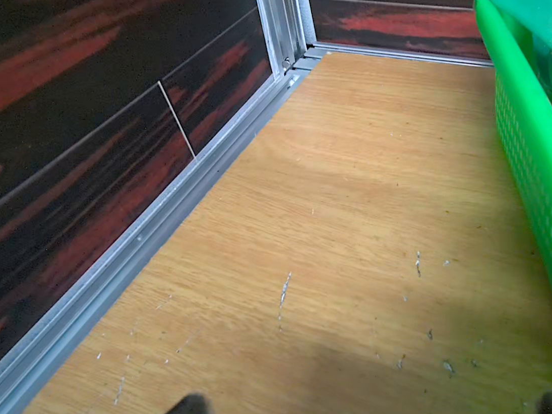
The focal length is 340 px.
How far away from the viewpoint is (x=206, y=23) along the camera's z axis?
0.390m

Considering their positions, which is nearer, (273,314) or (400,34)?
(273,314)

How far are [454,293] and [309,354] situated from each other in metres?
0.088

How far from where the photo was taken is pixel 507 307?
160 mm

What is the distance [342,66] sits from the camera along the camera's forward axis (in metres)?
0.381

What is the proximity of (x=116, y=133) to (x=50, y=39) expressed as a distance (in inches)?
2.93

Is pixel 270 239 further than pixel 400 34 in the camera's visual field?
No

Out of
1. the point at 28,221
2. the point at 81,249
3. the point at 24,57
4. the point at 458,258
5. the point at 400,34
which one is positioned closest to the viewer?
the point at 458,258

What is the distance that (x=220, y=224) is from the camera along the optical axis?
270 millimetres

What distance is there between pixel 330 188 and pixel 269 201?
48 millimetres

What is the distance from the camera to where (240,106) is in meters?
0.448

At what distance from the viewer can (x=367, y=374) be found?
0.543ft

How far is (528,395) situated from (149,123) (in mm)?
356

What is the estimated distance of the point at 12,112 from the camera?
275mm

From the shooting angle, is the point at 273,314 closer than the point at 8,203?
Yes

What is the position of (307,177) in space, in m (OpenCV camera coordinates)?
(0.028, -0.022, 0.278)

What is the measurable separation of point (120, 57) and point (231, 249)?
7.31 inches

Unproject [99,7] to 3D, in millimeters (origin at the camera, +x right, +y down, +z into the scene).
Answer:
(-127, -141, 305)

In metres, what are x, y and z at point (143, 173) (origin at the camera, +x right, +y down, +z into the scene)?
(-0.117, -0.029, 0.364)

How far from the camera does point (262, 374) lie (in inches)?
7.31

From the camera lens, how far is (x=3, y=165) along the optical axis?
27.7 centimetres

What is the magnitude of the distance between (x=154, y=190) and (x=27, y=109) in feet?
0.382

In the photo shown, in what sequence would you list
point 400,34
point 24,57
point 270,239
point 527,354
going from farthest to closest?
1. point 400,34
2. point 24,57
3. point 270,239
4. point 527,354
